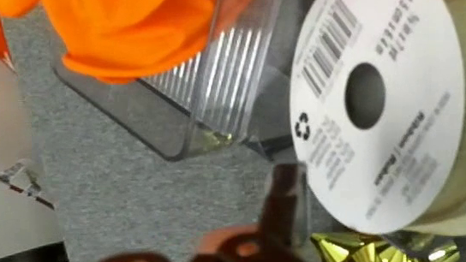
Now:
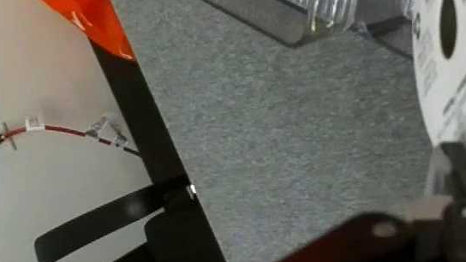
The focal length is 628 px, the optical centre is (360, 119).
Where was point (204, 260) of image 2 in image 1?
out of view
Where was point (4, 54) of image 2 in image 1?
out of view
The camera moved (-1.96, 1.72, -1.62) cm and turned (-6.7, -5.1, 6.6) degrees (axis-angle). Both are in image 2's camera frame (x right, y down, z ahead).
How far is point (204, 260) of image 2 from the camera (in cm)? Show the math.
In image 1: out of view, so can't triangulate
Estimated depth ≈ 113.7 cm
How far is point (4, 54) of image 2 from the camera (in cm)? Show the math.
In image 1: out of view, so can't triangulate
Estimated depth ≈ 157.3 cm
